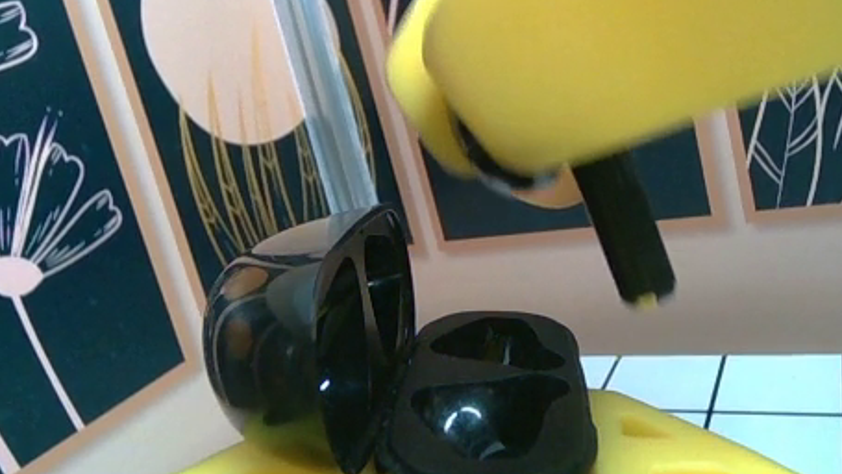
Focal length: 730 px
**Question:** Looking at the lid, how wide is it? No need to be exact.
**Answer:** about 22 mm

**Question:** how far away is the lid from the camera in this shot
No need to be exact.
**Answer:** about 63 mm

